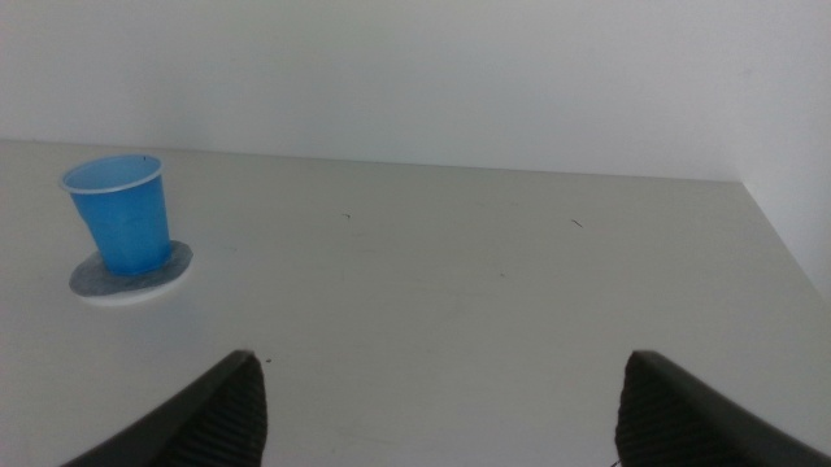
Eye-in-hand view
lens-to-cup at (113,183) distance: 43.4 cm
the cup at (113,183) maximum length: 8.8 cm
